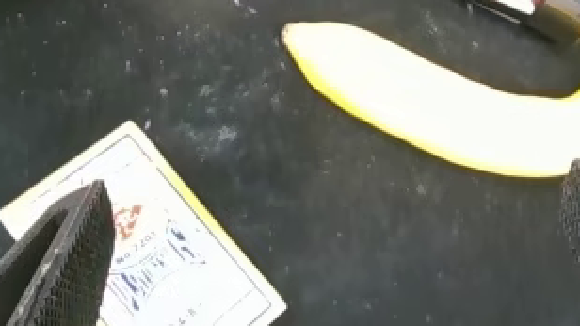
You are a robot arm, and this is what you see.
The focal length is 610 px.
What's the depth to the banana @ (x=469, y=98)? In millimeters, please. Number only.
269
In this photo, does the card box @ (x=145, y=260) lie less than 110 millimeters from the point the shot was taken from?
No.
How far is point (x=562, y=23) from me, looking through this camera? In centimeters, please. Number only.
29.5
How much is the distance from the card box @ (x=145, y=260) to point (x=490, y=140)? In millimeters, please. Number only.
155
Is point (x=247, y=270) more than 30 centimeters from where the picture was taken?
No.
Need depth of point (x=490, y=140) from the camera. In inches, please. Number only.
10.5
